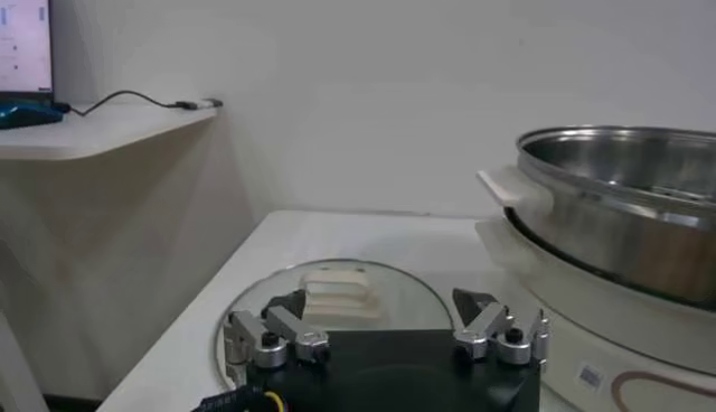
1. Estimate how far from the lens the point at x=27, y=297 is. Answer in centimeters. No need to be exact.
Estimated at 102 cm.
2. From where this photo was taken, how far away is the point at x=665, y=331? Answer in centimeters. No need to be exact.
Estimated at 26 cm.
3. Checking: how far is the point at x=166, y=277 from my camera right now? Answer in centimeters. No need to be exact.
Somewhere near 91 cm.
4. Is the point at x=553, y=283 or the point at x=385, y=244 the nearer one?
It's the point at x=553, y=283.
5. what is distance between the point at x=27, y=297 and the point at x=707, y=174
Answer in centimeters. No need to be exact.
It's about 148 cm.
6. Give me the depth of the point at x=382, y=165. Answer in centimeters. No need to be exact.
Close to 73 cm.
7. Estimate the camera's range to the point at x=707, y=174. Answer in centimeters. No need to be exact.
Looks like 43 cm.
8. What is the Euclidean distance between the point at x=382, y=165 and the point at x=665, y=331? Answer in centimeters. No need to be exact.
53 cm
